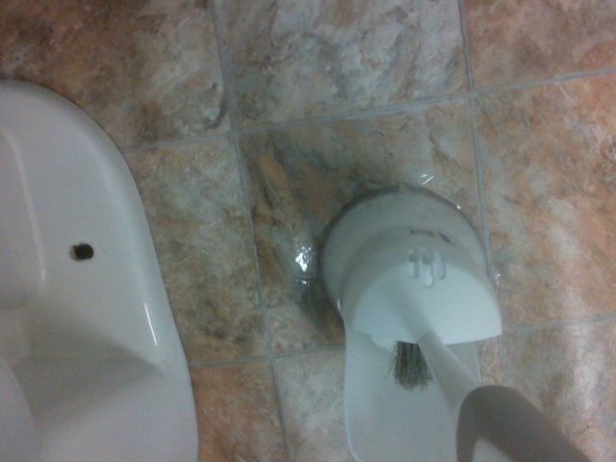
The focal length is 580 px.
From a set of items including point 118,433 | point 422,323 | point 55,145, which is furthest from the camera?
point 55,145

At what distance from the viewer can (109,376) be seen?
474mm

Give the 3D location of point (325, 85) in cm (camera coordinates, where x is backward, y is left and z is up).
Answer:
(-48.4, -1.3, 11.5)

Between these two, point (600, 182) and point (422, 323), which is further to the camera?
point (600, 182)

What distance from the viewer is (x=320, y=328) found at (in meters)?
0.515

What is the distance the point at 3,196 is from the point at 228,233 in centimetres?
18.5

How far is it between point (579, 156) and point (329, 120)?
203 millimetres

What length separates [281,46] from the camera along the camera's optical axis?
1.582 ft

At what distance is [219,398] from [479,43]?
0.377 metres

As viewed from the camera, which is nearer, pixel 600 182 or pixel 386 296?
pixel 386 296

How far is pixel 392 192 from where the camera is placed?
1.597 feet

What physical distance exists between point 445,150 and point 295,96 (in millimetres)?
131

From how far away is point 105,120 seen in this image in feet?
1.660

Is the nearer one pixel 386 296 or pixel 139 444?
pixel 386 296

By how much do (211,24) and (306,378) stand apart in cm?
31.5

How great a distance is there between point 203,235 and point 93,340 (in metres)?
0.130

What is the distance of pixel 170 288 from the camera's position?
522mm

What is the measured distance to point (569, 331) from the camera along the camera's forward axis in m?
0.491

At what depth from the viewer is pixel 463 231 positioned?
18.15 inches

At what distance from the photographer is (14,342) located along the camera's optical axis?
1.685 ft

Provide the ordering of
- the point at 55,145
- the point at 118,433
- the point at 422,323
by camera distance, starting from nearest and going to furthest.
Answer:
the point at 422,323 → the point at 118,433 → the point at 55,145

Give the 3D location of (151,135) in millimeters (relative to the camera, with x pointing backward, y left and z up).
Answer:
(-503, 136, 77)

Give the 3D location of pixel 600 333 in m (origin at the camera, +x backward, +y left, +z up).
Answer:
(-0.490, -0.241, -0.091)
